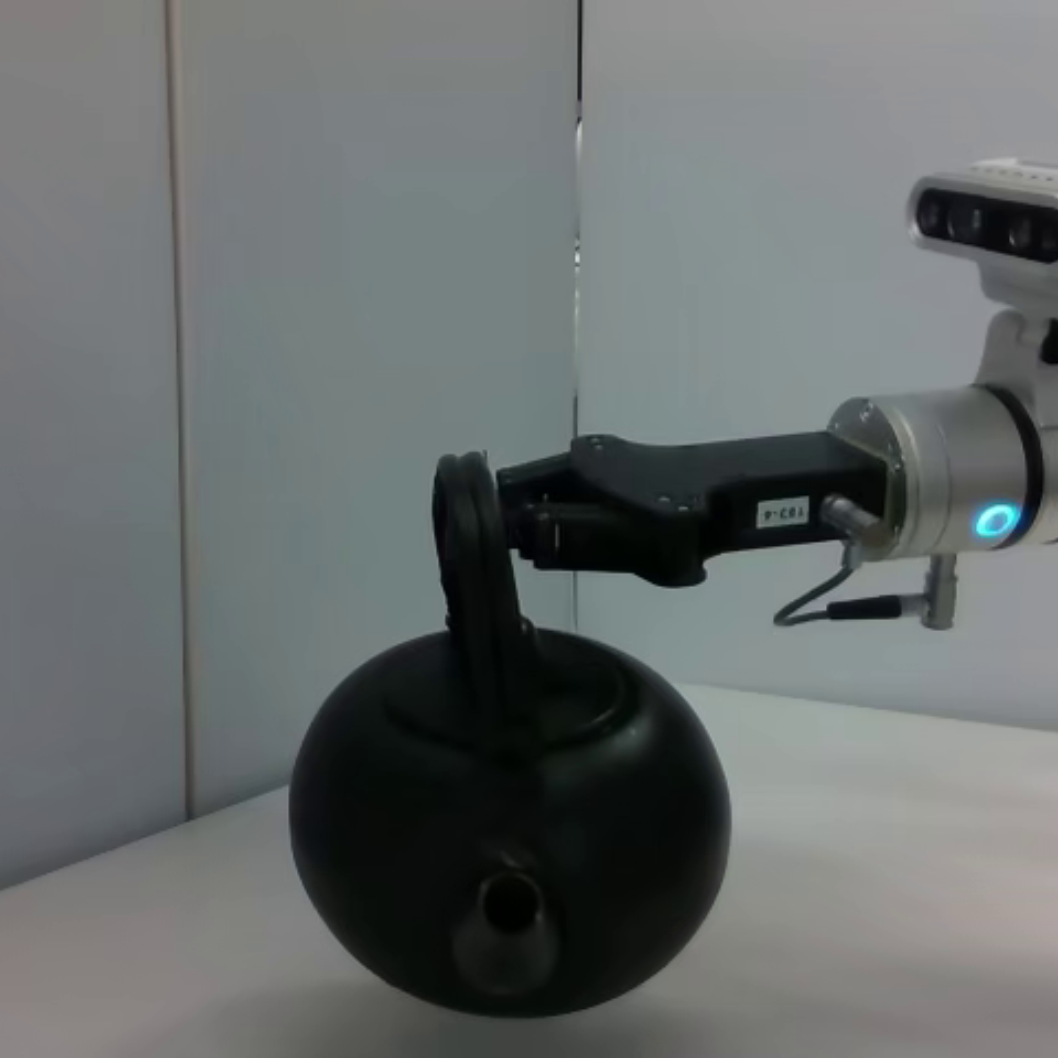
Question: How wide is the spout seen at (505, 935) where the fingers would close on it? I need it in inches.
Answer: 1.0 inches

